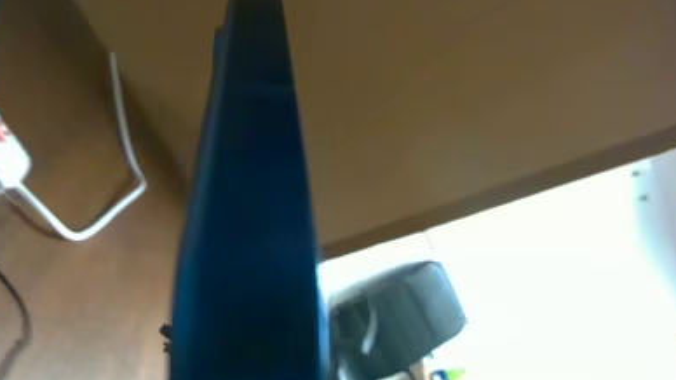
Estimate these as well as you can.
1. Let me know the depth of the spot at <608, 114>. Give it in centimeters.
86.4 cm
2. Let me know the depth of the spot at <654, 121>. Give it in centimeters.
86.7 cm
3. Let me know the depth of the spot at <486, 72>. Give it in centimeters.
83.6 cm
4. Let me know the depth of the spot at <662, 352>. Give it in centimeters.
298.8 cm
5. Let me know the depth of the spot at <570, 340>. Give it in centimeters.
304.3 cm
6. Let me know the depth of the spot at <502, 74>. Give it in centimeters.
83.8 cm
